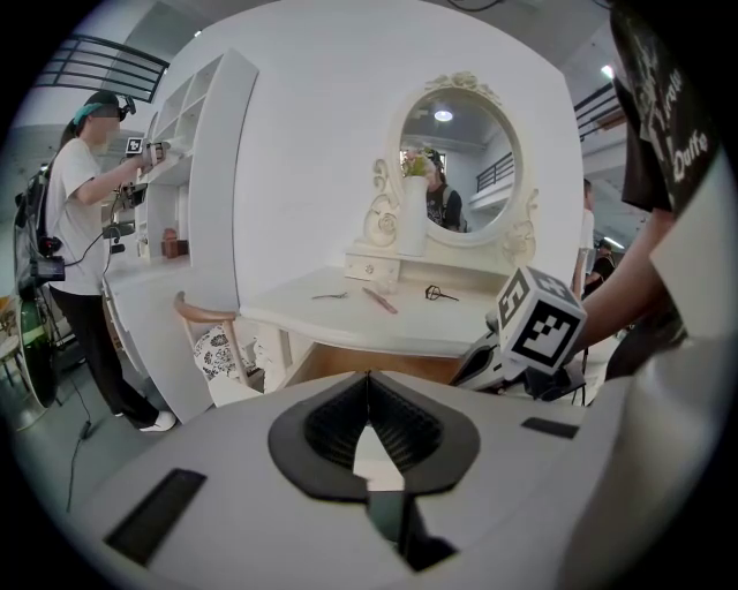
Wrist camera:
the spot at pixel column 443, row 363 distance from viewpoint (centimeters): 31
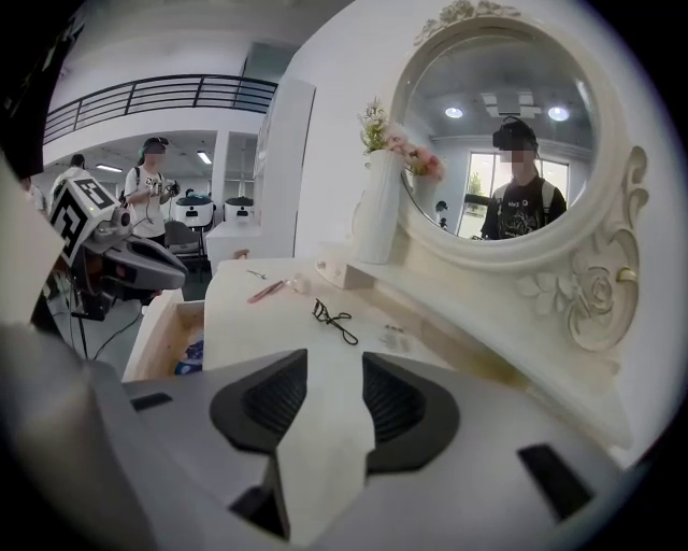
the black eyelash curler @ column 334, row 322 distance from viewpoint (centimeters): 27
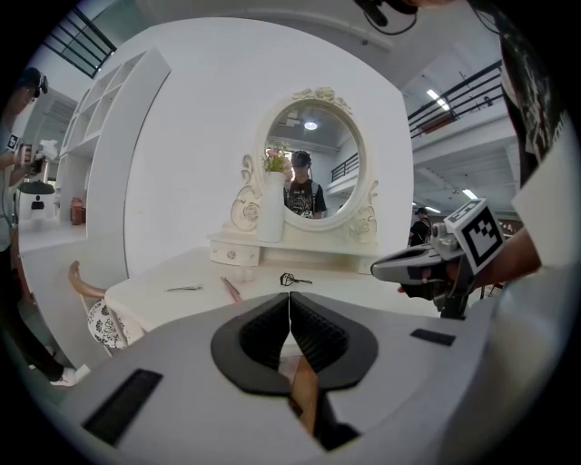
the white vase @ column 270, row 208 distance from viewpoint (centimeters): 45
